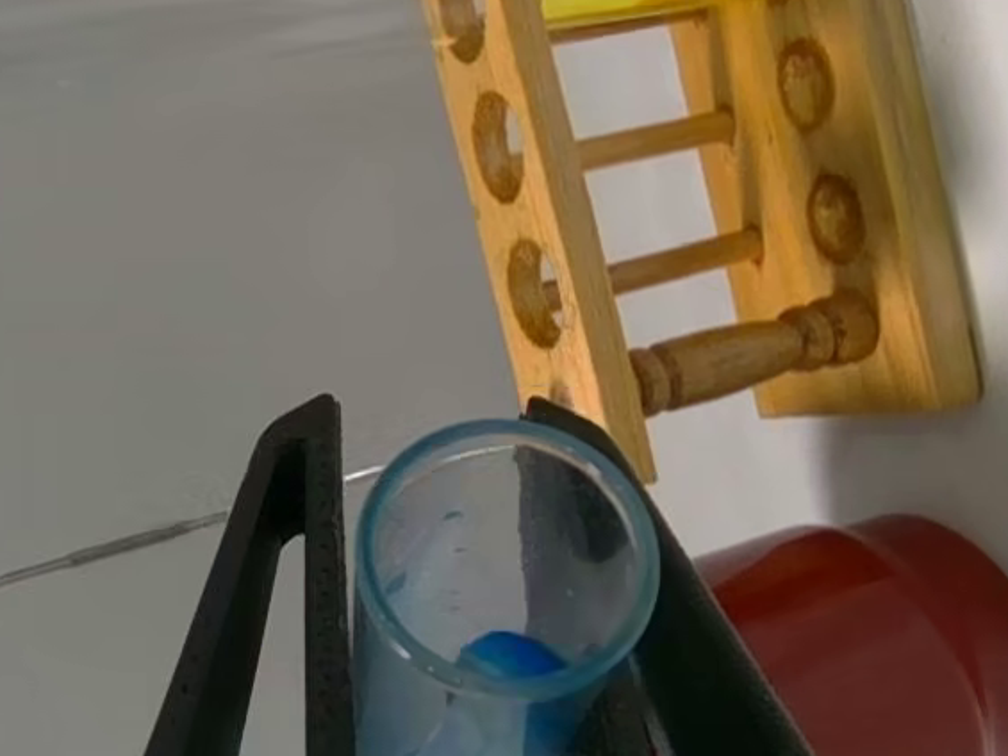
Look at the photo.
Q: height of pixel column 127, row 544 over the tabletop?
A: 176 mm
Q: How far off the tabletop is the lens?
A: 179 mm
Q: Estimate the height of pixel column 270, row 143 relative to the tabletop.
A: 87 mm
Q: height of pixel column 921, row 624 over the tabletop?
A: 28 mm
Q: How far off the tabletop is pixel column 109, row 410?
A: 169 mm
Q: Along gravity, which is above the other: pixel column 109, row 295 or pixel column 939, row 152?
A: Pixel column 109, row 295
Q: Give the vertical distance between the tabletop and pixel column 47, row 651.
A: 213 mm
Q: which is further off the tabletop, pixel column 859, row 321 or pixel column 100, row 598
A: Pixel column 100, row 598
